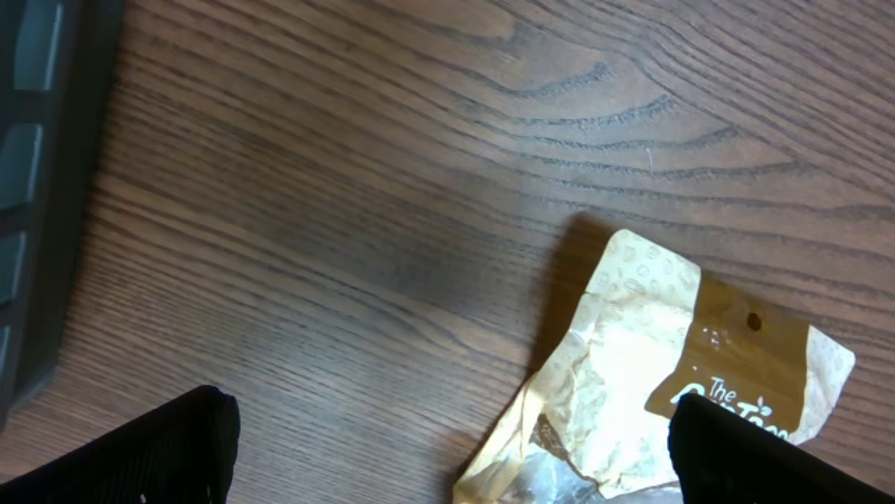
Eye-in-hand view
| the brown snack bag at column 673, row 336 horizontal offset from tool tip | Right 8.6 cm |
| range to the brown snack bag at column 673, row 336 | 17.2 cm |
